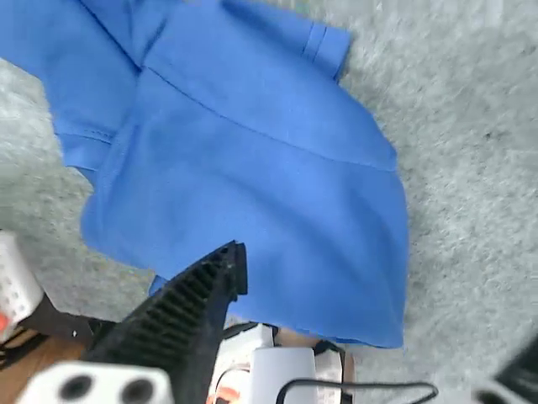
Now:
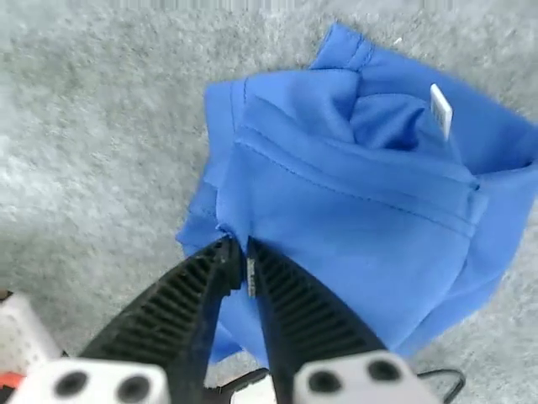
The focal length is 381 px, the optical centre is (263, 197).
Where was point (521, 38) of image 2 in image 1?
[489, 13]
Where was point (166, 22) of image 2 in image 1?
out of view
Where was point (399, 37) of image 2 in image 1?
[379, 0]
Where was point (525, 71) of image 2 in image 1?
[491, 45]
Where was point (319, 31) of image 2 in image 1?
out of view
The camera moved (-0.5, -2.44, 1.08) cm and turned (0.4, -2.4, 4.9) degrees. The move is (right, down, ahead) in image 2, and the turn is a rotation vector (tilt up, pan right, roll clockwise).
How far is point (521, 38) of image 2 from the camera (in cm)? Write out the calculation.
Match in image 1: (489, 13)
Lens distortion: small
Corrected for the turn = (489, 13) rotated by (-0.4, 2.4, -4.9) degrees = (493, -8)
Disparity in y = -8 − 38 = -46 px
Pixels from centre = -8 − 197 = -205 px
Depth = (focal length × move down − pixels from centre × move ahead) ÷ disparity = (381 × (-2.44) − (-205) × 1.08) ÷ (-46) = (-929.64 − (-221.4)) ÷ (-46) = -708.24 ÷ (-46) = 15.4 cm
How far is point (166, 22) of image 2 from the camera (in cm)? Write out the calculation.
Match in image 1: out of view, so can't triangulate
Depth ≈ 16.0 cm
